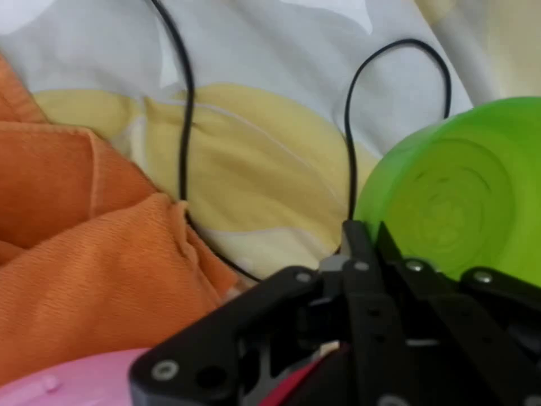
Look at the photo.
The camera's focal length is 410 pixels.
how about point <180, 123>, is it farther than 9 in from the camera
Yes.
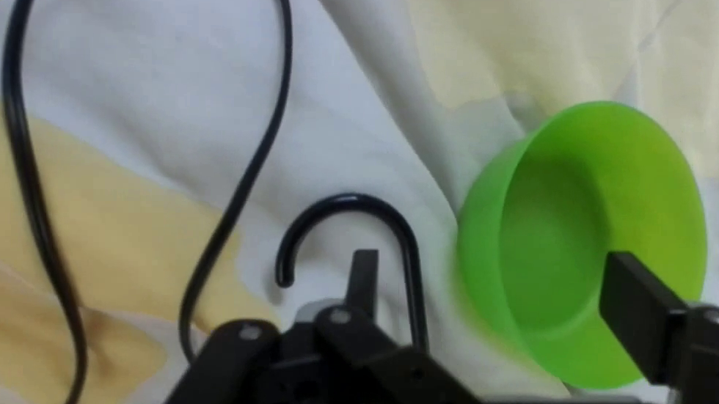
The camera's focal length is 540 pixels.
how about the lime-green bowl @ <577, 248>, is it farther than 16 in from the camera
No.
